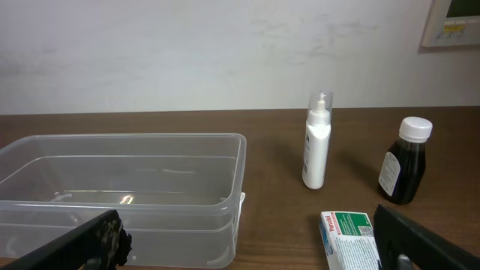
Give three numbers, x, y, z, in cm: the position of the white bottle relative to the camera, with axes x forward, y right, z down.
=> (30.8, 10.3, -0.8)
